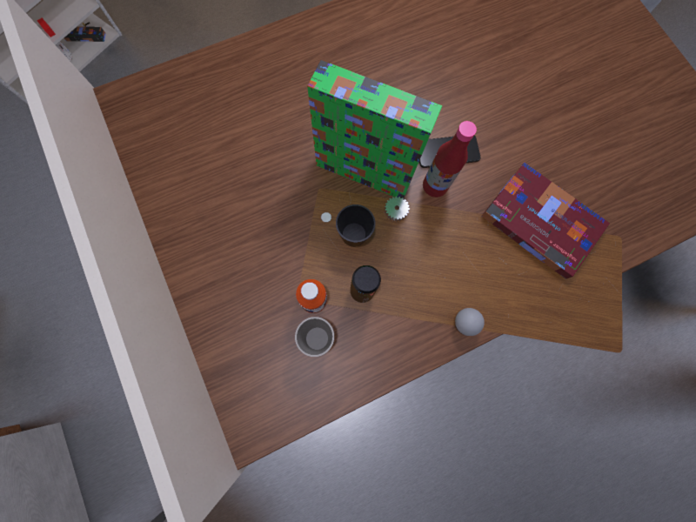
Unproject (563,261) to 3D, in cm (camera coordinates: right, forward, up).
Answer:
(46.0, 83.5, -0.1)

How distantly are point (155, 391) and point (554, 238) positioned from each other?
81.7 cm

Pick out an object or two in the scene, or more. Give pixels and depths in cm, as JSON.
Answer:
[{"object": "cup", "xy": [355, 224], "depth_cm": 86.8}, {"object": "bottle", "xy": [449, 161], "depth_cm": 74.6}, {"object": "can", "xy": [364, 284], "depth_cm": 70.6}, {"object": "box", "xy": [368, 128], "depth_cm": 67.8}]

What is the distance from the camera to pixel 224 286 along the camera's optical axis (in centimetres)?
83.4

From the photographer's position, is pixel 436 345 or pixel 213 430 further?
pixel 436 345

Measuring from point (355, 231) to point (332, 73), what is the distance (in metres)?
0.333

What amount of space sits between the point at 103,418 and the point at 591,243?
173.7cm

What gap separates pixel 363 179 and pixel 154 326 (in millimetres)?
512

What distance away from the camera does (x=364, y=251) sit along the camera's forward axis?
33.80 inches

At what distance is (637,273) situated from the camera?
169.6cm

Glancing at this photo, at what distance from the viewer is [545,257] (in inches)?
33.10

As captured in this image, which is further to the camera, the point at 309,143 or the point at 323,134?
the point at 309,143

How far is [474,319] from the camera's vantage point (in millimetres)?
772

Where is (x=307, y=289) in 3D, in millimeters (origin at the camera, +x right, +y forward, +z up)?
(-74, 714, -52)

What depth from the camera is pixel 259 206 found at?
878mm

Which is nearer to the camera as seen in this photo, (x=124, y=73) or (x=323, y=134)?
(x=323, y=134)

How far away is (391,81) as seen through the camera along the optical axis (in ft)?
3.160

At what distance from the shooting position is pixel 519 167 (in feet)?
2.966
